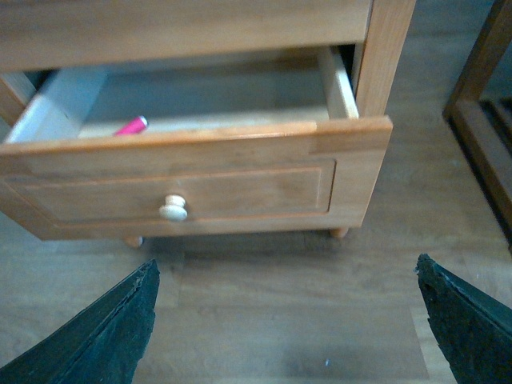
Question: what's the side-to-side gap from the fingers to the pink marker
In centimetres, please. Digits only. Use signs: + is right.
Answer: -16.6

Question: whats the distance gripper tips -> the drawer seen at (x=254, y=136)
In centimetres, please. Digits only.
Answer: 15.9

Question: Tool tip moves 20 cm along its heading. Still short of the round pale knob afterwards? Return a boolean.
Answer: false

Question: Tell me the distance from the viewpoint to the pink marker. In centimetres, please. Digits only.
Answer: 41.8

